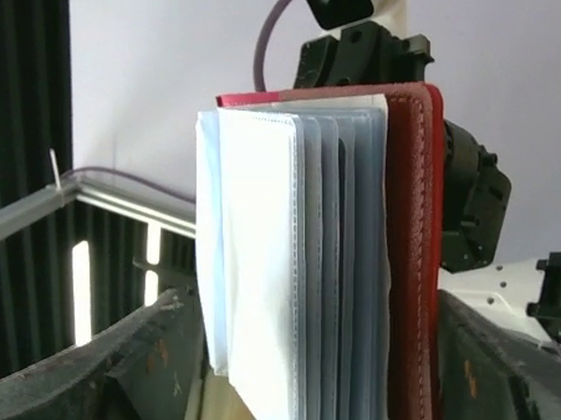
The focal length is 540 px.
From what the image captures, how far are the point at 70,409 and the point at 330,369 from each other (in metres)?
0.07

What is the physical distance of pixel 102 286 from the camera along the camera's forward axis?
3413mm

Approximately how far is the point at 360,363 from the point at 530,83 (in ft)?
2.21

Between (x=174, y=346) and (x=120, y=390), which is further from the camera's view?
(x=174, y=346)

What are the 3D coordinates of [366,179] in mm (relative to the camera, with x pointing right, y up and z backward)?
(20, 7, -124)

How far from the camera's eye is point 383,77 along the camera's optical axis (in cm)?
28.1

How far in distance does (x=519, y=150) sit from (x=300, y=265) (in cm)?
69.5

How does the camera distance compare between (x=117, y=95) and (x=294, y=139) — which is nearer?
(x=294, y=139)

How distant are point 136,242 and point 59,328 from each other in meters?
0.76

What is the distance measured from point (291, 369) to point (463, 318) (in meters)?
0.04

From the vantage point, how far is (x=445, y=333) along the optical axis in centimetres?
11.6

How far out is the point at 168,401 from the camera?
118 mm

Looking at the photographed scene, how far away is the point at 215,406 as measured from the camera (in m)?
4.89

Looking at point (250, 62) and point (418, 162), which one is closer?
point (418, 162)

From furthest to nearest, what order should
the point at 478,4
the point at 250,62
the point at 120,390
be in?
the point at 250,62 → the point at 478,4 → the point at 120,390

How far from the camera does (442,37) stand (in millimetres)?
712

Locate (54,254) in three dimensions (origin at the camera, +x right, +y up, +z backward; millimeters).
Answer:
(-1197, -237, -2950)

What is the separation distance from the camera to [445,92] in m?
0.74

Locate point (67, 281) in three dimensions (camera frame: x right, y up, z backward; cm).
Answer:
(-118.3, -40.2, -309.4)

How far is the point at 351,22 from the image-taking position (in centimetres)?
32.3

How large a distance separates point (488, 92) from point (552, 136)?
0.11 m

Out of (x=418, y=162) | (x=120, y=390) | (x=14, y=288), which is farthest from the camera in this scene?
(x=14, y=288)

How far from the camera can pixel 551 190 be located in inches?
29.03
